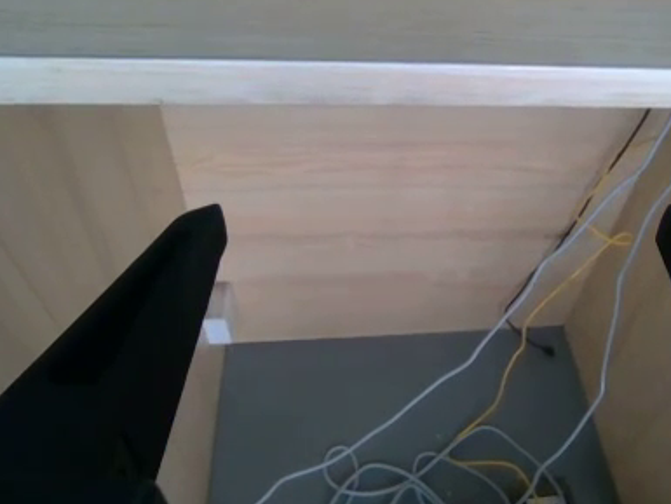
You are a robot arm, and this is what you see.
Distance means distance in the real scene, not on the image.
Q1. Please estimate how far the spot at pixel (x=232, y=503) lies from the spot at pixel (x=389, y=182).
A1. ~63.1cm

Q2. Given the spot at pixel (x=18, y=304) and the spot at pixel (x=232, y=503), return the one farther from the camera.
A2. the spot at pixel (x=232, y=503)

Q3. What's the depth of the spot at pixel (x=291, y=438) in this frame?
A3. ~111.7cm

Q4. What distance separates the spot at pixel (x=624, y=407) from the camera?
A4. ~99.7cm

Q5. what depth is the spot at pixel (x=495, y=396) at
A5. ~114.9cm

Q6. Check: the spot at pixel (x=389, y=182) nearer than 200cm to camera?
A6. yes

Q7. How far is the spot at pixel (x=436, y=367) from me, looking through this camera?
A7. ~119.1cm

